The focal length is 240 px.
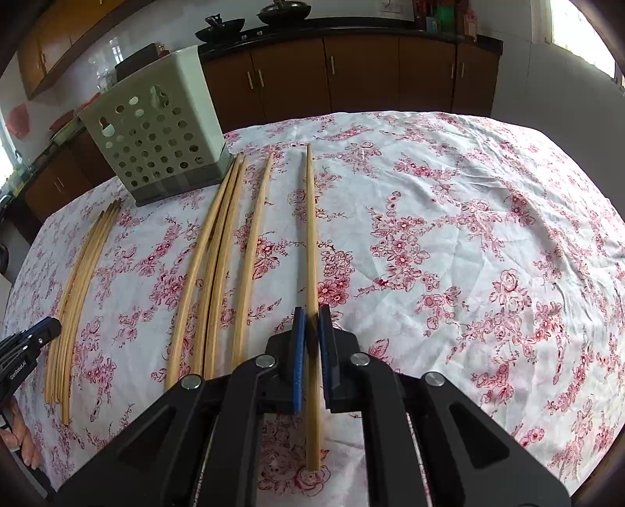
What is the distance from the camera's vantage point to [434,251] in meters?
0.149

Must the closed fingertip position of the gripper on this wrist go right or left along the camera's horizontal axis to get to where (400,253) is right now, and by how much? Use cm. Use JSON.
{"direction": "right", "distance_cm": 5.7}

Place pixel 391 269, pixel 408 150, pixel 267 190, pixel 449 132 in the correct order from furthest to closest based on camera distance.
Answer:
pixel 449 132, pixel 408 150, pixel 267 190, pixel 391 269

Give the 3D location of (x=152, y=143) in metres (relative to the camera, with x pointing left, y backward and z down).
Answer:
(0.155, -0.178, -0.107)

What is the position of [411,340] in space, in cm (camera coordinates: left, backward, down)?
(-5.4, -11.6, 4.7)

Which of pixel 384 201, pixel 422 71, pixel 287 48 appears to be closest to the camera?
pixel 384 201

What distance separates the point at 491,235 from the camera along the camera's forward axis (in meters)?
0.149

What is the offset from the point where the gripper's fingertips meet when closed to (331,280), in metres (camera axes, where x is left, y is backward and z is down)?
(-0.010, -0.017, -0.020)

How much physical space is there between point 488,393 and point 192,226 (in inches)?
9.80

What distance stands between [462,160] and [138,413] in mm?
365

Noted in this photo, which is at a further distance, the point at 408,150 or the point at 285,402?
the point at 408,150

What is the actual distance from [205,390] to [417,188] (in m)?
0.207

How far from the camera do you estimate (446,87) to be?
104.5cm

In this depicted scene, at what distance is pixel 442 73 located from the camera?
97.2 centimetres

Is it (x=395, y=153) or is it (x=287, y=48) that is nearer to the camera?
(x=395, y=153)

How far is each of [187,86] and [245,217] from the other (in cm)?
12.8

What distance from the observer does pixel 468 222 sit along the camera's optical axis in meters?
0.160

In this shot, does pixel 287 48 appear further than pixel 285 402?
Yes

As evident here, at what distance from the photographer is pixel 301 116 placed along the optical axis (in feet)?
4.039

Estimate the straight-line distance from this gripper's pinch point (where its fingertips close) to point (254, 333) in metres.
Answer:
0.035

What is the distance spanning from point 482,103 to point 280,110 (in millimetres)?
1354

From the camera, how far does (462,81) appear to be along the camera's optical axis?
3.240 ft

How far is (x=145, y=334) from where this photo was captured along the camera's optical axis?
134 mm

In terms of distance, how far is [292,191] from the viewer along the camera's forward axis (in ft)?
0.672

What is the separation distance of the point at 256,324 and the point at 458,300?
0.122m

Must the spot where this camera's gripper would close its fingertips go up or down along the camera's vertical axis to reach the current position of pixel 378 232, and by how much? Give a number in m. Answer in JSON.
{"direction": "up", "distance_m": 0.051}

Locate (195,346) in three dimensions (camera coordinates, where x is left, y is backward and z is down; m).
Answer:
(0.070, -0.125, 0.056)
